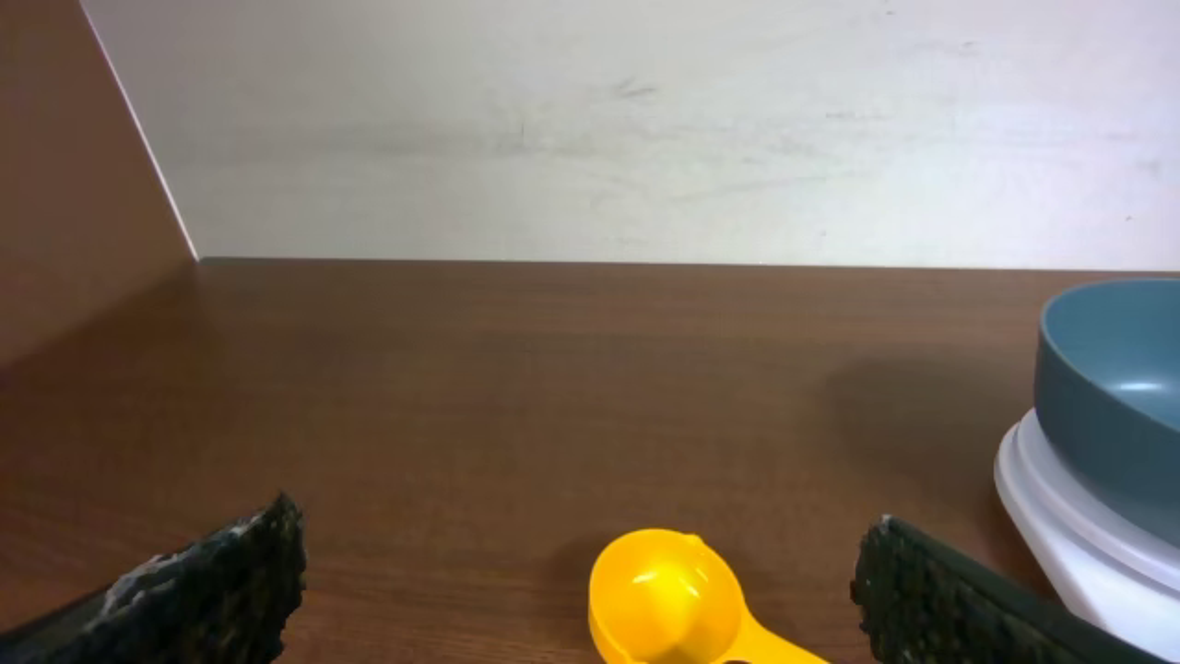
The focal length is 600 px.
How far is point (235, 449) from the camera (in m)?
0.391
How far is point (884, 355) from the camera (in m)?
0.454
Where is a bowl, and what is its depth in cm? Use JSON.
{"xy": [1109, 351], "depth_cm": 31.7}
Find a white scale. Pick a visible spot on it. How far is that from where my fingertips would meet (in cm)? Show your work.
Where the fingertips would meet: pixel (585, 544), depth ≈ 9.5 cm
White scale: pixel (1109, 563), depth ≈ 25.9 cm
Forward = object depth − fingertip depth = 25.9 − 9.5 = 16.4 cm
Right of the fingertips ≈ 22.8 cm
Down from the fingertips ≈ 6.7 cm
Total distance = √(forward² + right² + down²) = √(16.4² + 22.8² + 6.7²) = 28.9 cm
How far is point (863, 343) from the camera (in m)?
0.469
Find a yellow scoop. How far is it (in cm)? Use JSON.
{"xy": [670, 615], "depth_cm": 26.8}
